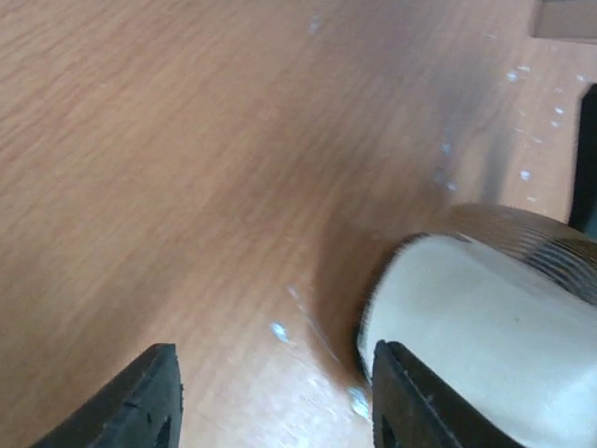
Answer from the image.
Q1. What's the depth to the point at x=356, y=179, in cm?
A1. 17.5 cm

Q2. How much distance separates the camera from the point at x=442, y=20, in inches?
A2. 8.9 in

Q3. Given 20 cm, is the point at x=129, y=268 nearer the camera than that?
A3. yes

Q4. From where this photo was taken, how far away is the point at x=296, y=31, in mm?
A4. 171 mm

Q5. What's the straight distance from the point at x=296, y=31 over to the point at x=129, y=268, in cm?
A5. 10.7 cm

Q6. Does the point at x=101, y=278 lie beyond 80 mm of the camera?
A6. yes

